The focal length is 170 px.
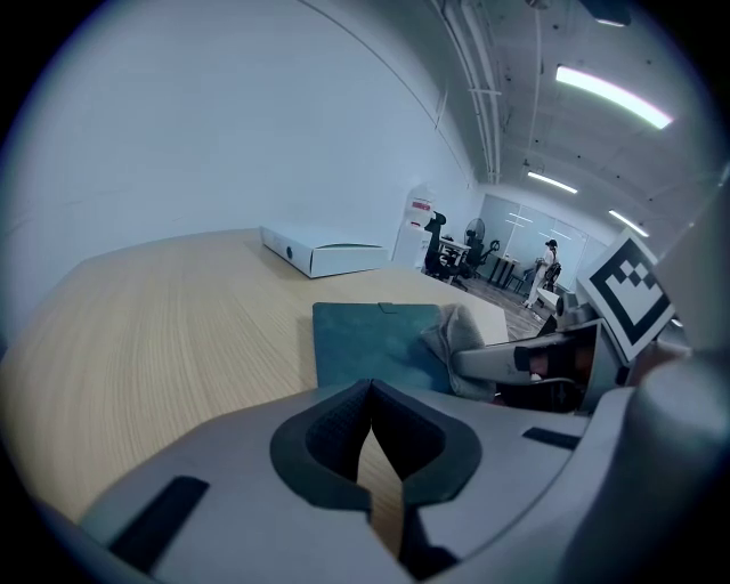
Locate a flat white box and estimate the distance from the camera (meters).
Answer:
[322, 249], 0.305 meters

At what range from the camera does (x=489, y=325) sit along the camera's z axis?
0.991ft

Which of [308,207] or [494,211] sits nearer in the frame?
[308,207]

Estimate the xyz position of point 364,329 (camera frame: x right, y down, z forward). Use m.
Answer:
(-0.005, 0.042, 0.195)

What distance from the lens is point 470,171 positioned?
2.78m

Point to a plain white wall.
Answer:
[227,124]

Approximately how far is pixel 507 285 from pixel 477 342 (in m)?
4.79

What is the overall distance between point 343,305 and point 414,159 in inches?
74.29

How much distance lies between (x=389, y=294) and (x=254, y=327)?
237 millimetres

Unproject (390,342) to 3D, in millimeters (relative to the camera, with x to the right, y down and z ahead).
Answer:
(24, 55, 184)

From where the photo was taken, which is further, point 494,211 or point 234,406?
point 494,211

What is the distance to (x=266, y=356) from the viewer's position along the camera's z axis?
0.492 feet

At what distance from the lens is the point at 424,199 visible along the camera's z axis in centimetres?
158.8

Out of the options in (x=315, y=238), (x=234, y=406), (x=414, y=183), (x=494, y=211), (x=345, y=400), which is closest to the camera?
(x=345, y=400)

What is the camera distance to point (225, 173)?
518 millimetres

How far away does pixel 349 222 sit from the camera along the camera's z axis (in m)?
1.22

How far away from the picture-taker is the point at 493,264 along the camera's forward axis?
3658mm

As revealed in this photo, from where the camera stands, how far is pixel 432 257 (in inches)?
84.20

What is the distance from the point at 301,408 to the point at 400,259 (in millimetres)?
1882
